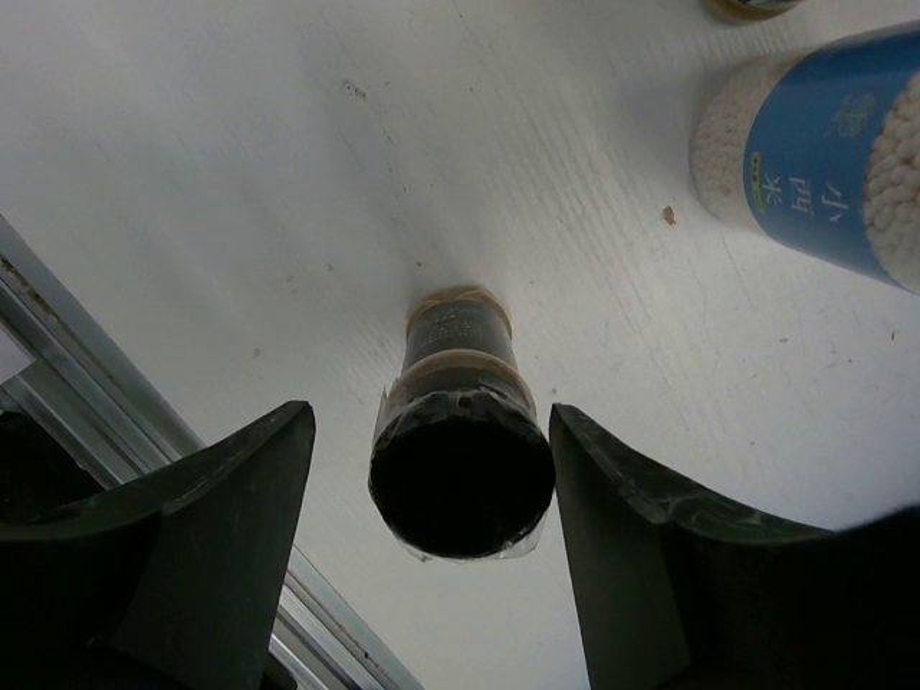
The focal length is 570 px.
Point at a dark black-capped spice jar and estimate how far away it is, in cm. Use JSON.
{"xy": [460, 446], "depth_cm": 12.2}
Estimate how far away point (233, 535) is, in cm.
9.8
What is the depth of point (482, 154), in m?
0.20
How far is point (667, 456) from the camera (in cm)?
24.2
